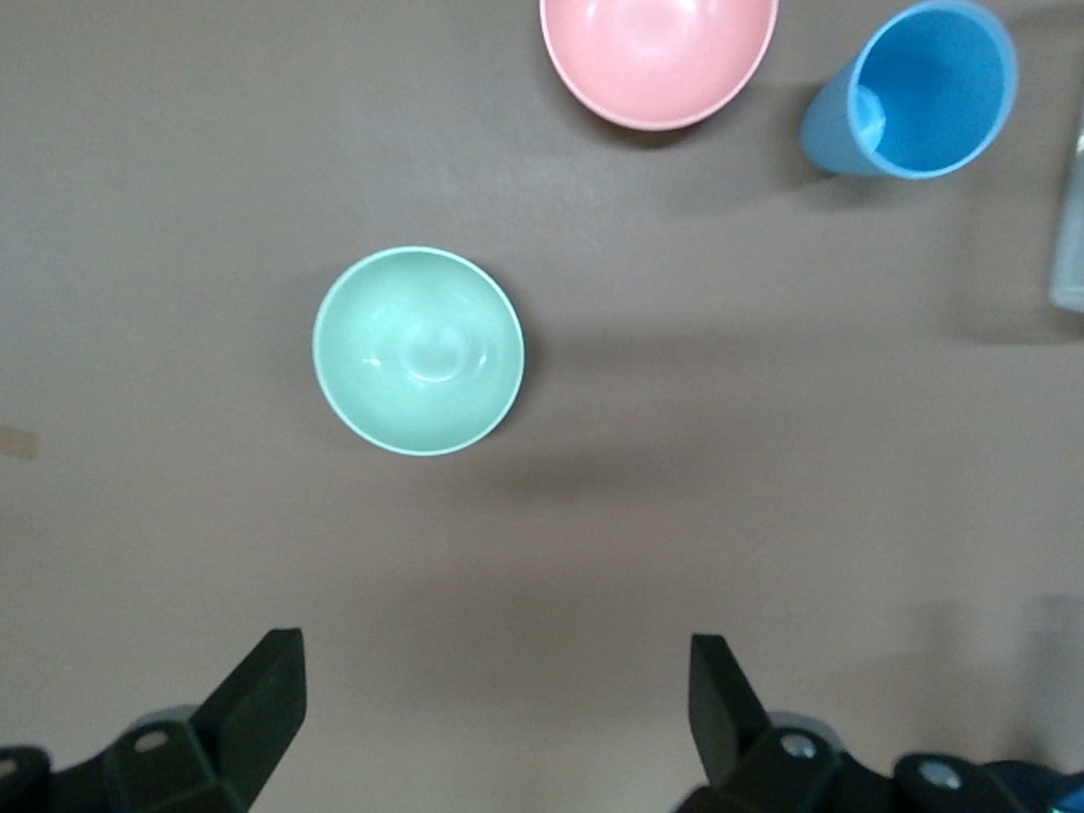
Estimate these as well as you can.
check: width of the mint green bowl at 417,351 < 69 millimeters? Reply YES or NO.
NO
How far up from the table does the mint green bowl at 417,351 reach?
52 millimeters
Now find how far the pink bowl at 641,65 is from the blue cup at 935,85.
173 millimeters
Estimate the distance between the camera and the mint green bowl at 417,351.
461 millimeters
